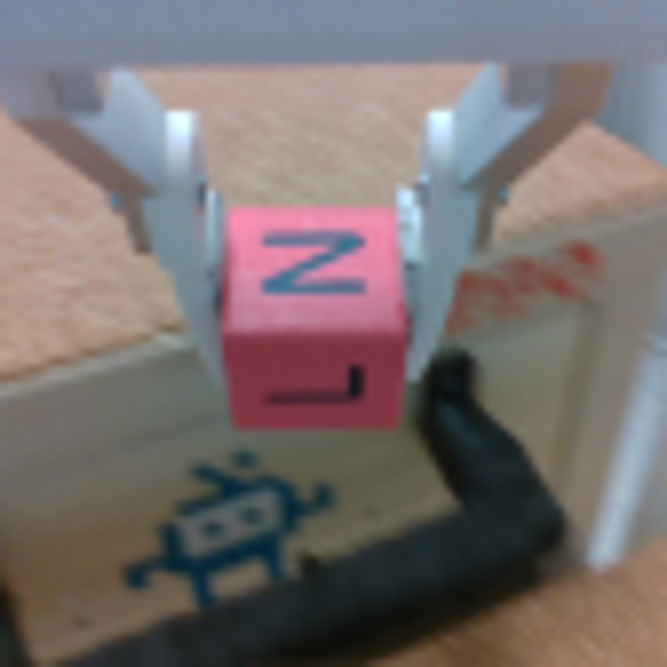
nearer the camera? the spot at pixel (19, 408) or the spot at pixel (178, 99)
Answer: The spot at pixel (19, 408).
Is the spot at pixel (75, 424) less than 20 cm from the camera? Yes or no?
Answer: No.
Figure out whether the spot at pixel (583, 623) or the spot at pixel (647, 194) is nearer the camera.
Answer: The spot at pixel (647, 194).
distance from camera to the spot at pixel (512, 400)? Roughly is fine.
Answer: 34 cm.
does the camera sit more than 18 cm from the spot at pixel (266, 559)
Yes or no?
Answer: Yes.
